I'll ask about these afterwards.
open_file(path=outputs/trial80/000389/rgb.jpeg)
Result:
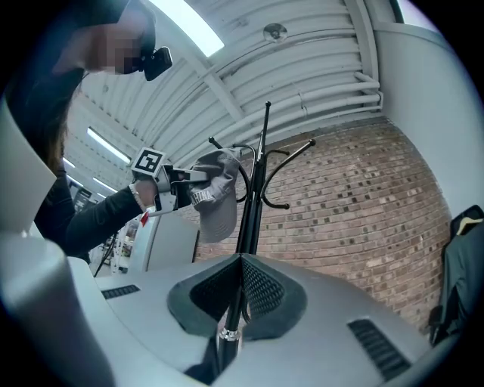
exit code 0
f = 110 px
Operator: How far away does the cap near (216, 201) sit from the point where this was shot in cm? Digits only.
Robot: 26.8
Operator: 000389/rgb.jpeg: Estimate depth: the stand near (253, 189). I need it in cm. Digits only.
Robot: 35.4
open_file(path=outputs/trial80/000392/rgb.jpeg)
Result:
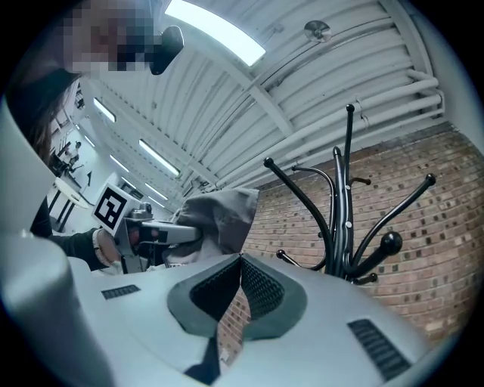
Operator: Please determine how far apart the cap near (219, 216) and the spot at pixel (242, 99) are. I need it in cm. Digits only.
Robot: 157.5
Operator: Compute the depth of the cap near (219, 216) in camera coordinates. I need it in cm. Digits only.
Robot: 17.1
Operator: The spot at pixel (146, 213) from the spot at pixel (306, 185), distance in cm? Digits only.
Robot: 128.5
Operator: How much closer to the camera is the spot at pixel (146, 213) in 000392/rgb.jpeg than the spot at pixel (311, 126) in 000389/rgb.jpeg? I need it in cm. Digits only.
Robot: 97.1
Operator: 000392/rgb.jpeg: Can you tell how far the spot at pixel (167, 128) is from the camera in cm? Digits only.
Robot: 185.5
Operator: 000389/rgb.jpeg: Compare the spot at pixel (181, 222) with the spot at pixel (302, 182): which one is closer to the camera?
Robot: spot at pixel (302, 182)
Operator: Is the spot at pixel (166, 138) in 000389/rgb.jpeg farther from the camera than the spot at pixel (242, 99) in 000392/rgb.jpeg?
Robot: yep
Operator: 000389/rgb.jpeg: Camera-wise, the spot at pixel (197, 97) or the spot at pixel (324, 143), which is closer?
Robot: spot at pixel (324, 143)
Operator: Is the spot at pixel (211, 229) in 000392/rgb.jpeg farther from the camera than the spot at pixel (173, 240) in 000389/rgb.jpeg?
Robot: nope
